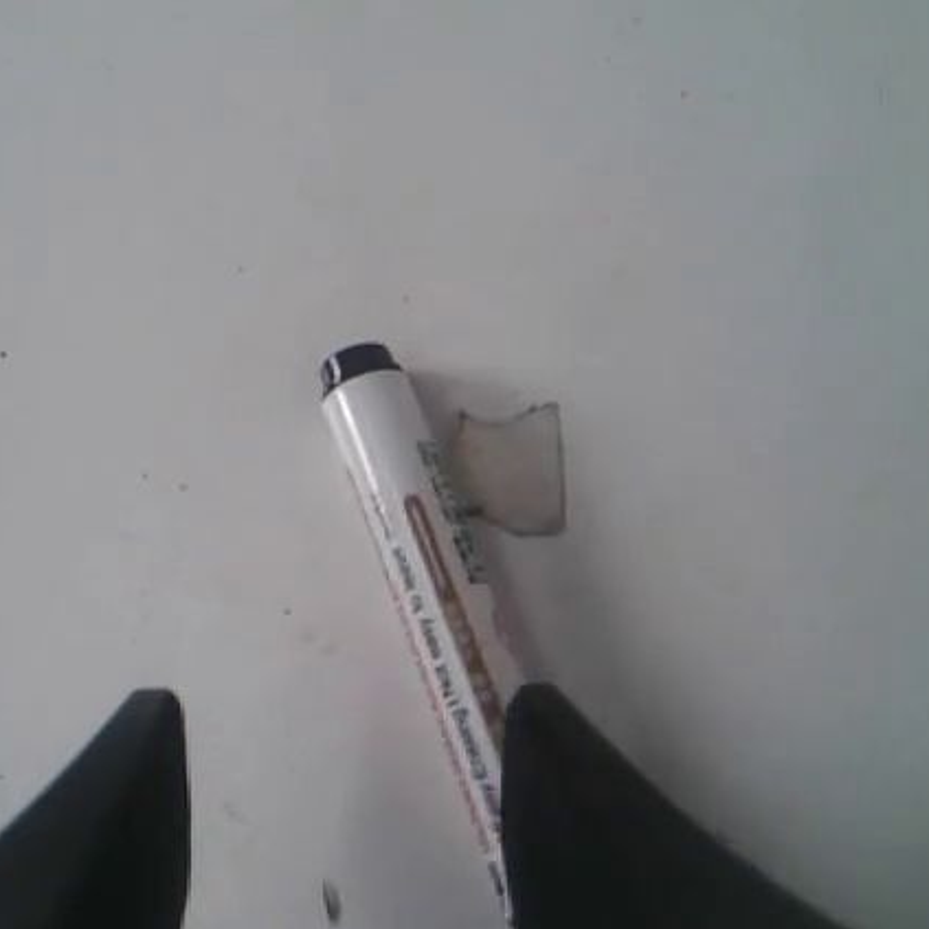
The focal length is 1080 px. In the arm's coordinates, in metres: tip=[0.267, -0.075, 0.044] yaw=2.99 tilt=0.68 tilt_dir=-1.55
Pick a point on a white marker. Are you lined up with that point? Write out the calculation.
White marker: at (389, 451)
Going straight down, the gripper lands at: (371, 780)
Gap right in the picture ≈ 0.004 m
Gap up in the picture ≈ 0.046 m
Picture right, in the arm's axes = (cos(yaw), sin(yaw)) = (cos(2.99), sin(2.99)) = (-0.989, 0.151)
Picture up, in the arm's axes = (-sin(yaw), cos(yaw)) = (-0.151, -0.989)
Move = gap right × picture right + gap up × picture up = 0.004 × (-0.989, 0.151) + 0.046 × (-0.151, -0.989) = (-0.011, -0.045) m
Target = tip + move = (0.267, -0.075) + (-0.011, -0.045) = (0.256, -0.120) m
Length of the move = √((-0.011)² + (-0.045)²) = 0.046 m
Lined up (within 0.02 m)? 0.046 ≥ 0.02, so no
